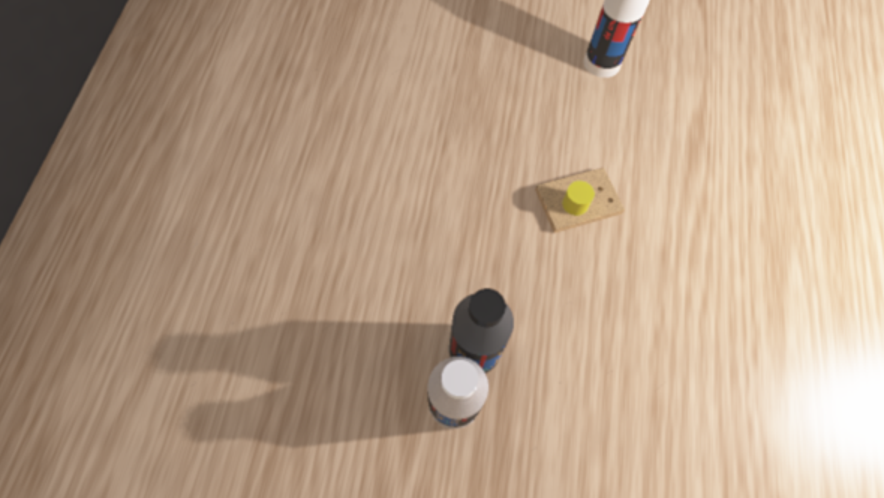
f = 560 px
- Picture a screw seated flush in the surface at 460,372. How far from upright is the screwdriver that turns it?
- approximately 0 degrees
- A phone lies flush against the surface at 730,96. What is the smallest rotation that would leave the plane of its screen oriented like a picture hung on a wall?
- approximately 90 degrees
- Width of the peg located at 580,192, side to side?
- approximately 3.0 cm
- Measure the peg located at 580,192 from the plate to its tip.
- approximately 2.6 cm
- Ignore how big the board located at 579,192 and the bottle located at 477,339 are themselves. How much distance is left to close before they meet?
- approximately 13.7 cm
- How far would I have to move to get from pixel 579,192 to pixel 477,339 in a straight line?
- approximately 23.5 cm
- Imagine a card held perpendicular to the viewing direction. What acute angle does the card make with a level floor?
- approximately 25 degrees
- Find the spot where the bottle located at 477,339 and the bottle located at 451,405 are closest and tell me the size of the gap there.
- approximately 0.5 cm
